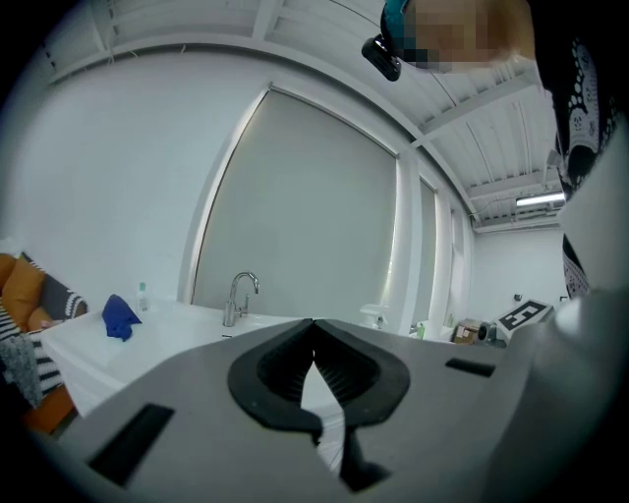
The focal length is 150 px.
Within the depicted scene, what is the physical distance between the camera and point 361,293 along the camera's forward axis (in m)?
1.165

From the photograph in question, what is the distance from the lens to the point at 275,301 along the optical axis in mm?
870

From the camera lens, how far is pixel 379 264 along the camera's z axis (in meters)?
1.274

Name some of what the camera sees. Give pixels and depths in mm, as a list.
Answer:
- faucet [230,312]: 550 mm

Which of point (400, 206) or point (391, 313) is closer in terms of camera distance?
point (391, 313)

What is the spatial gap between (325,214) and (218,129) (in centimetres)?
86.8

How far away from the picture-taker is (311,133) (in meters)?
1.035

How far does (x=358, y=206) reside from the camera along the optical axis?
1184mm

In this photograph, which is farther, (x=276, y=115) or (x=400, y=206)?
(x=400, y=206)

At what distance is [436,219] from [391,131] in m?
1.449

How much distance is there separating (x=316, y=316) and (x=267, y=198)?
2.817 feet

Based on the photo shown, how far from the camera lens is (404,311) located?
1147 mm

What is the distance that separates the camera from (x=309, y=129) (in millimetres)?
1029

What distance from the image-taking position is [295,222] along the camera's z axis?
0.948 m

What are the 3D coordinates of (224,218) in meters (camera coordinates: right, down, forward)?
(-0.502, -0.171, 0.774)

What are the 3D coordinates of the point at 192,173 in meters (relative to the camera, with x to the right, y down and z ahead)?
(-0.584, -0.366, 0.560)

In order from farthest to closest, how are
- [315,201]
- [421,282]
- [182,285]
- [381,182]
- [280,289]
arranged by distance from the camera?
[421,282], [381,182], [315,201], [280,289], [182,285]

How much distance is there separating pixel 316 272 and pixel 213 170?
0.879 m
